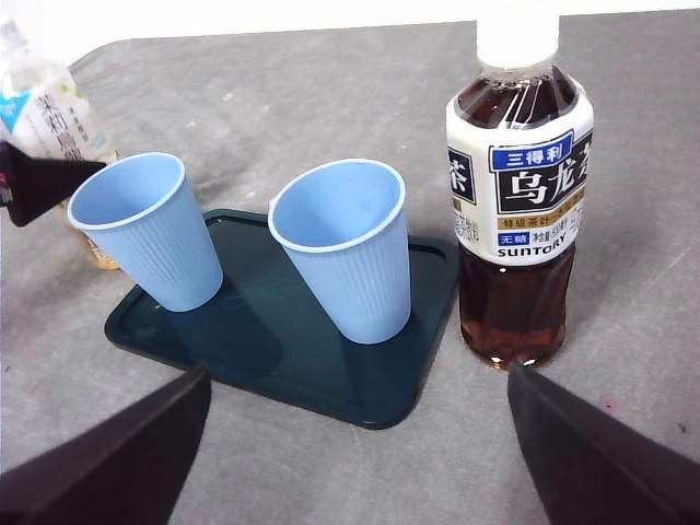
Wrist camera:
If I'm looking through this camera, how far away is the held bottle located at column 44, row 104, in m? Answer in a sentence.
The held bottle located at column 44, row 104 sits 0.349 m from the camera.
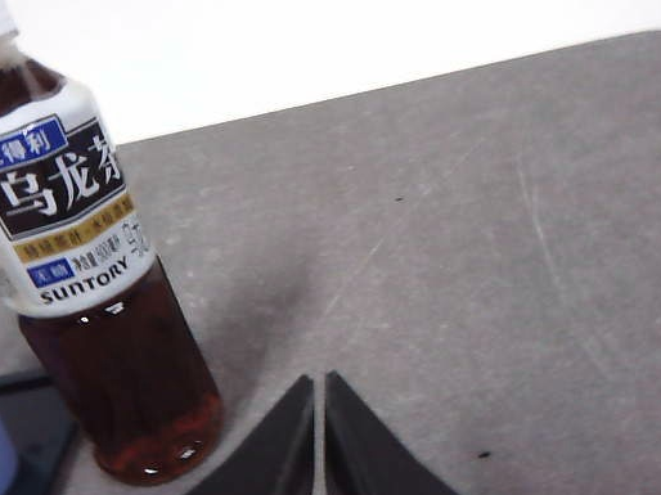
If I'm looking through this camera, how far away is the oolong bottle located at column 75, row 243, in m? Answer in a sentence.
The oolong bottle located at column 75, row 243 sits 0.202 m from the camera.
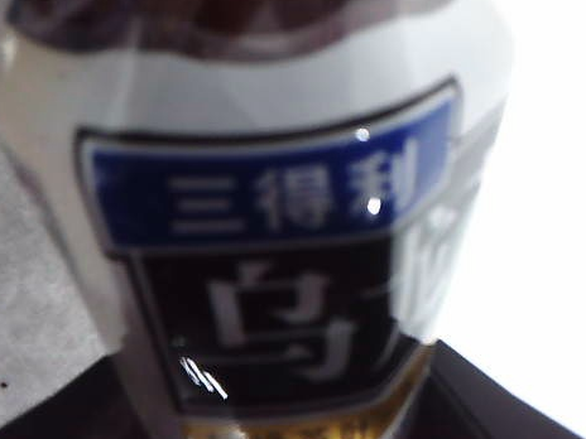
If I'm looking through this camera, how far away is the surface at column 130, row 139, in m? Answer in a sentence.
The surface at column 130, row 139 sits 0.161 m from the camera.
